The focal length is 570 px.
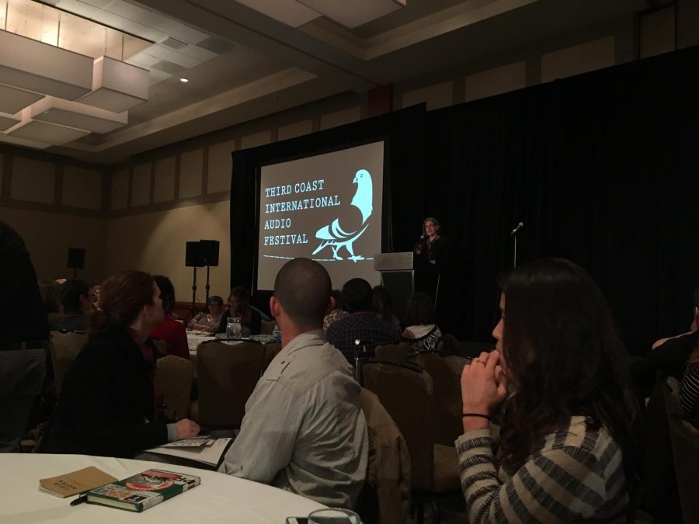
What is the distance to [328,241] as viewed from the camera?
26.1ft

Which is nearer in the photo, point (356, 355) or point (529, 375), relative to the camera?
point (529, 375)

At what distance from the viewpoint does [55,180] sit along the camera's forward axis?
12.1 m

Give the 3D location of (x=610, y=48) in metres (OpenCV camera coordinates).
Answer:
(2.71, -2.22, 5.87)

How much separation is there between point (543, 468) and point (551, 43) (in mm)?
6259

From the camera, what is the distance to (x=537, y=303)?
112 cm

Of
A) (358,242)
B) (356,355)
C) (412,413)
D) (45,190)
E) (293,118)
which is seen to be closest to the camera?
(412,413)

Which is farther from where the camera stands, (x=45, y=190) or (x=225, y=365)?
(x=45, y=190)

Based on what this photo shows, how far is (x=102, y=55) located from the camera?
7477 millimetres

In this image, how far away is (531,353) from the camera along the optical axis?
1117mm

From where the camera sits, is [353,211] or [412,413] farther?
[353,211]

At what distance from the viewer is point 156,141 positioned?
11.0 meters

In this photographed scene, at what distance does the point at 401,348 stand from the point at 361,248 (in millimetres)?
4489

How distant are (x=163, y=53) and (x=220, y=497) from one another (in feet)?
24.1

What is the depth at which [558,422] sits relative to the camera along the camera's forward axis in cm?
106

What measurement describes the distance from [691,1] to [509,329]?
18.9 ft

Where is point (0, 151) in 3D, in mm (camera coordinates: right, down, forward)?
(-6980, -2205, 11297)

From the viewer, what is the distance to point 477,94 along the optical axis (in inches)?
271

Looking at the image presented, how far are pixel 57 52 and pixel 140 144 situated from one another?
487 cm

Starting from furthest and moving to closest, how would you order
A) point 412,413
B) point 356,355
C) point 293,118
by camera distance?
point 293,118 → point 356,355 → point 412,413

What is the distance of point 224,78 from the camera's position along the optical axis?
839 cm

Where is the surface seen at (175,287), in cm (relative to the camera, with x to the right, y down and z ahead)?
(-325, 48, 1059)

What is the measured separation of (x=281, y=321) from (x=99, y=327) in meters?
0.67
